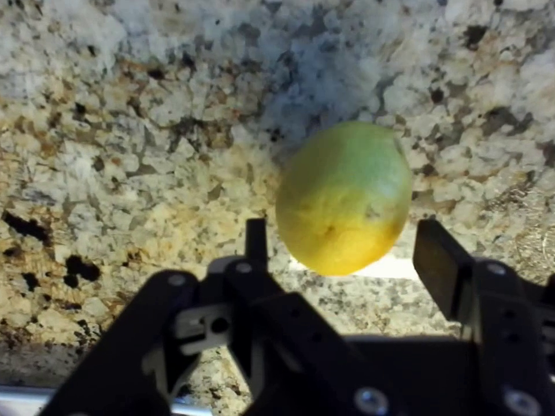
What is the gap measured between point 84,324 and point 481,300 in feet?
0.867

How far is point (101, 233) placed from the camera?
0.252 metres

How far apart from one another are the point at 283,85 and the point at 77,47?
10.2cm

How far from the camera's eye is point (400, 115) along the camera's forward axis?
0.676 ft

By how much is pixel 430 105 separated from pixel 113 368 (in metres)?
0.178

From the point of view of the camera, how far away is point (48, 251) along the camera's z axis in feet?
0.856

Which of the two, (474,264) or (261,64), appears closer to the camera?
(474,264)

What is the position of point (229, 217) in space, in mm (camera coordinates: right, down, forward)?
(-27, 5, 239)

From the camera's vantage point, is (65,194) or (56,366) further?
(56,366)

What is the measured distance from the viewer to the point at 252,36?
7.67 inches

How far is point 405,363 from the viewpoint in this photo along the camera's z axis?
9.0cm

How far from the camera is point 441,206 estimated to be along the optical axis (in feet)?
0.740

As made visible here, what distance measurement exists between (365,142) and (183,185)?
0.109m

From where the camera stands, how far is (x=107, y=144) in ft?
0.739

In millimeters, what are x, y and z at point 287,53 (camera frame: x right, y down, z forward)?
(4, -72, 197)

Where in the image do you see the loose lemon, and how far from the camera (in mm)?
(344, 196), 158 mm

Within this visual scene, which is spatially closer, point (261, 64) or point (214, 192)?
point (261, 64)

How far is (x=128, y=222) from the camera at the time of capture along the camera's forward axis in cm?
24.6
